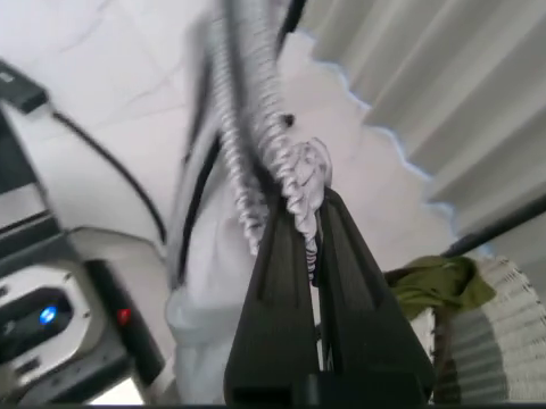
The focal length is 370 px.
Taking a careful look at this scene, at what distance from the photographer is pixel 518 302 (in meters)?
0.85

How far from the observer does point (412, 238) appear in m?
1.37

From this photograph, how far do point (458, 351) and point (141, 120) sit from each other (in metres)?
1.22

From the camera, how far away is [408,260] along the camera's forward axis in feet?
4.33

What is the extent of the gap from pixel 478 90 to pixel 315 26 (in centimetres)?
81.9

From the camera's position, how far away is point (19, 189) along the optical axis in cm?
51.8

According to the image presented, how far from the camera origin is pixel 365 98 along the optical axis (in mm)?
1613

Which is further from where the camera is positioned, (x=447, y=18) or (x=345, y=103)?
(x=345, y=103)

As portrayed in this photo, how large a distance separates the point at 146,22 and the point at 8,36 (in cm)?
49.5

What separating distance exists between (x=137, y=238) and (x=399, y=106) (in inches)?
43.87

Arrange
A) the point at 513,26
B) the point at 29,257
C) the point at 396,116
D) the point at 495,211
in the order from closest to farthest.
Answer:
the point at 29,257
the point at 513,26
the point at 495,211
the point at 396,116

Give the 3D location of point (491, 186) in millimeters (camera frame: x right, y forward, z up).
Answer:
(769, 1284, 62)

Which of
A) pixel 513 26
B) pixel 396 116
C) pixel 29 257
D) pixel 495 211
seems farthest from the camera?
pixel 396 116

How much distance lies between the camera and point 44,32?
4.323ft

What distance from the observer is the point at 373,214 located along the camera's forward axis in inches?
54.12

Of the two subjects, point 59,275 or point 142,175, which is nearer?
point 59,275

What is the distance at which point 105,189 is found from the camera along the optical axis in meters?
1.12

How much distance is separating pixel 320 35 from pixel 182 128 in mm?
789

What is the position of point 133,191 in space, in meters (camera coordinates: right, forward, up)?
(-0.434, 1.143, 0.041)

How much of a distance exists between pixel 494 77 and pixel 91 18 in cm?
147.1

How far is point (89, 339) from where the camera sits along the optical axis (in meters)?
0.48

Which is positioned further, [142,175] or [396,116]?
[396,116]

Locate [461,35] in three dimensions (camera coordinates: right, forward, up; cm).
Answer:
(62.5, 121.0, 56.2)
